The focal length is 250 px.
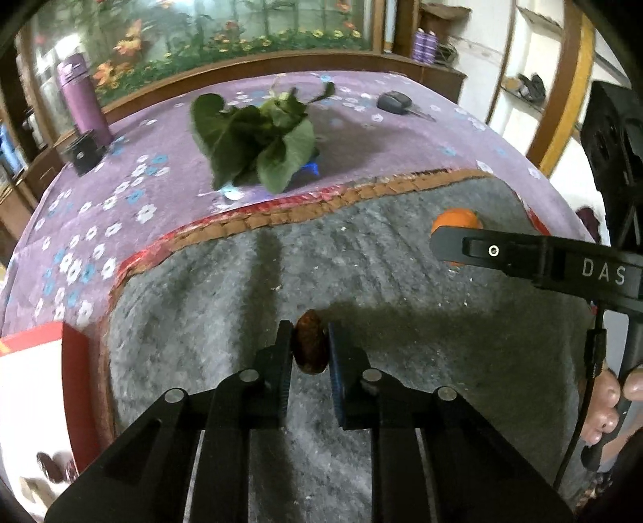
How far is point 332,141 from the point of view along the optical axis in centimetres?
25.1

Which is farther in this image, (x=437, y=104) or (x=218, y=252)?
(x=437, y=104)

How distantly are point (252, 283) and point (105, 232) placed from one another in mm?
182

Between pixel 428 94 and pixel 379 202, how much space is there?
0.429 meters

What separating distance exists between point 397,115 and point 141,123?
1.572 ft

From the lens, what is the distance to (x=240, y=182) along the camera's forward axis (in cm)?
19.9

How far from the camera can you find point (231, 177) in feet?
0.620

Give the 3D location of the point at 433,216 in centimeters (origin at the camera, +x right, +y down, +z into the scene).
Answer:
(9.9, -3.7, 17.6)

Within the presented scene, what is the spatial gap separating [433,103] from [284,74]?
1.065 feet

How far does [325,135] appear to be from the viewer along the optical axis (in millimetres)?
260

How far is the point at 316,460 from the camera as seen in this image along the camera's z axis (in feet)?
0.293

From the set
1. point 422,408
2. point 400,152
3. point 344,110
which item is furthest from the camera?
point 344,110

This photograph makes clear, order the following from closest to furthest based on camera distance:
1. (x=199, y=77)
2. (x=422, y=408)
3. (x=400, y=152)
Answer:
1. (x=422, y=408)
2. (x=400, y=152)
3. (x=199, y=77)

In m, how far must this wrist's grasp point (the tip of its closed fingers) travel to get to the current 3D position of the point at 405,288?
0.063

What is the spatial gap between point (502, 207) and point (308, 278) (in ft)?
0.672

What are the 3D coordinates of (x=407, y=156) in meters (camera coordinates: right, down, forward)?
(0.107, -0.116, 0.236)

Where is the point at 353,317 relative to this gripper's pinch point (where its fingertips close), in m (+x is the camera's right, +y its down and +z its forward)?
(0.025, -0.005, 0.003)

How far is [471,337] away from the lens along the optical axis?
0.401 ft

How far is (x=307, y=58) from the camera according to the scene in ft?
2.974

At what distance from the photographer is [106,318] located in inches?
4.83

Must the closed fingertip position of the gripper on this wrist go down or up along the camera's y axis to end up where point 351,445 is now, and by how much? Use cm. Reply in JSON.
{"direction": "down", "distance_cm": 5.1}

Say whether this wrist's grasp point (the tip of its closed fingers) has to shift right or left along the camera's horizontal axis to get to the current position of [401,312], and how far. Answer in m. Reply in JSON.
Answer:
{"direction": "right", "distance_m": 0.054}

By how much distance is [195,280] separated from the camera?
0.140 meters

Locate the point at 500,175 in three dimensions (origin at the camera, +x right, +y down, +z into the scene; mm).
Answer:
(243, -112, 230)

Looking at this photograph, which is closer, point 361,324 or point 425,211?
point 361,324

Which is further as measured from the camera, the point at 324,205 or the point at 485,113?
the point at 485,113

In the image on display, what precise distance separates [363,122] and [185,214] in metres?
0.251
